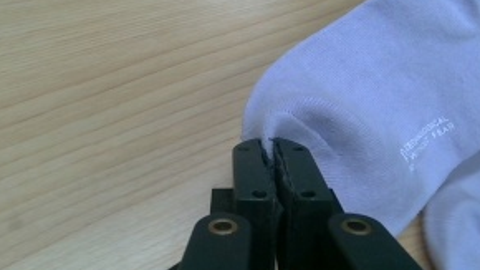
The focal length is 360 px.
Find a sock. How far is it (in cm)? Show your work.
Pixel: (446, 62)
Edge pixels: (363, 4), (477, 150)
Size in the image = √((477 − 363)² + (150 − 4)²) = 185 px
True size ≈ 8.5 cm
Distance from the camera = focal length × true size ÷ size in the image = 360 × 8.5 ÷ 185 = 16.5 cm
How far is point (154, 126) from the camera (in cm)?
17.9
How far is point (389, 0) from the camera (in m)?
0.15
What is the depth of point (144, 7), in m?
0.22
